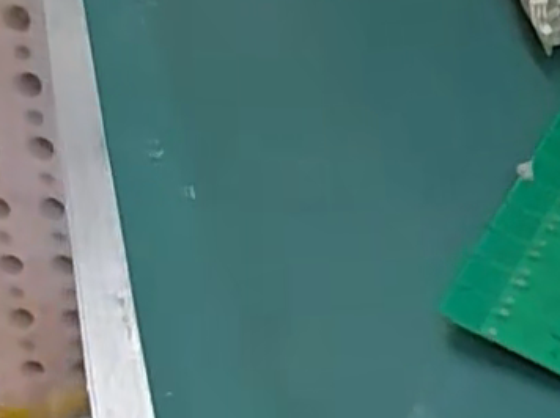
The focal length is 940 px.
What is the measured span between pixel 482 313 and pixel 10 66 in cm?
78.8

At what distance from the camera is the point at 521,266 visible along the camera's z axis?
0.32 meters

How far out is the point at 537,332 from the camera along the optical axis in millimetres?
306

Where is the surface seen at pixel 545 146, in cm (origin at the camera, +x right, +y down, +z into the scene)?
(10.1, -2.4, 35.3)

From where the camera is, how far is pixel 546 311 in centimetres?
31.1

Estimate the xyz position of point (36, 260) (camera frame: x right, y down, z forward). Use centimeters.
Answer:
(-27.6, 5.7, 110.2)

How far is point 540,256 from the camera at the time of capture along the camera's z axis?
325 mm

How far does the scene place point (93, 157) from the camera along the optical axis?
0.40m

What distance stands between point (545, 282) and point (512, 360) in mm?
31

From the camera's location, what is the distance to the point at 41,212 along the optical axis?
1078 mm

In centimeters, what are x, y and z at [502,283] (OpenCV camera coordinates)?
(7.5, 2.5, 31.5)

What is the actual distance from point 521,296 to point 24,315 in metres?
0.91

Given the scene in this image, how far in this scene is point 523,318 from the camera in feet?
1.01

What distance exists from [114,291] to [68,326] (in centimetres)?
81.3

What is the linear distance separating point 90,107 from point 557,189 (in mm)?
203

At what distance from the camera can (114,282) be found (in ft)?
1.15

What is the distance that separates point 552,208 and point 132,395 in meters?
0.16

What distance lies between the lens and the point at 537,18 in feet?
1.30
